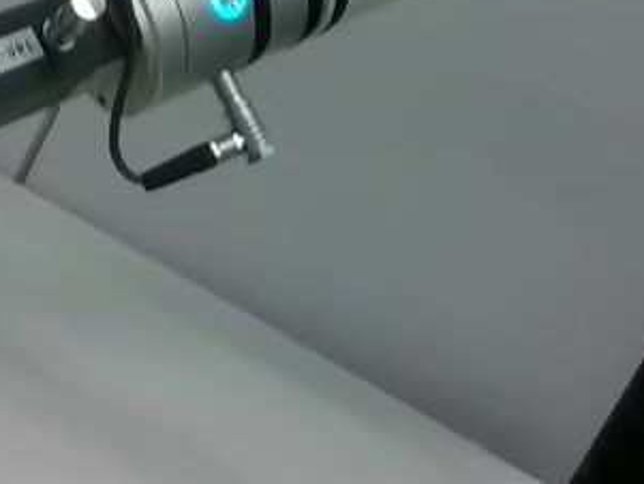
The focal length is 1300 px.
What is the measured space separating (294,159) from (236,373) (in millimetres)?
169

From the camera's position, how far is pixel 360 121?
0.81 m

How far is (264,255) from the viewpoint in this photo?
2.730ft

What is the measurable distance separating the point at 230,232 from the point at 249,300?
4.5 centimetres

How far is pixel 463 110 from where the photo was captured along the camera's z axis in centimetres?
80.7

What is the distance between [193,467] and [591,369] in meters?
0.34

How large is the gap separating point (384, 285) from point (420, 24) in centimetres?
16.4

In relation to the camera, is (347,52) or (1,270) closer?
(1,270)

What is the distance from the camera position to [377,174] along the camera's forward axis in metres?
0.82

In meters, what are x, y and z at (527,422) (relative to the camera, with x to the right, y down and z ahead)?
(0.125, 0.111, 0.837)

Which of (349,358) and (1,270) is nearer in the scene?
(1,270)

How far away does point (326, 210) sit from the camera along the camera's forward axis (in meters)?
0.82

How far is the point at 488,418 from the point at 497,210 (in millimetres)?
130

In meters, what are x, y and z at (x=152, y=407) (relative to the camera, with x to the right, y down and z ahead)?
(-0.078, 0.077, 0.603)

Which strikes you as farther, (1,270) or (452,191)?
(452,191)

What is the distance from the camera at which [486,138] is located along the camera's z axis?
2.654 feet

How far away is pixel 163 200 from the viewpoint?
2.729 feet

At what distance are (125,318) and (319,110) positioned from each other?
20.0 centimetres

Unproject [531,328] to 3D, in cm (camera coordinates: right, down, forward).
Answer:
(12.8, 5.2, 82.8)

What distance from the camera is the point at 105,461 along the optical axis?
1.721 ft

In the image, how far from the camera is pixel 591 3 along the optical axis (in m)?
0.79
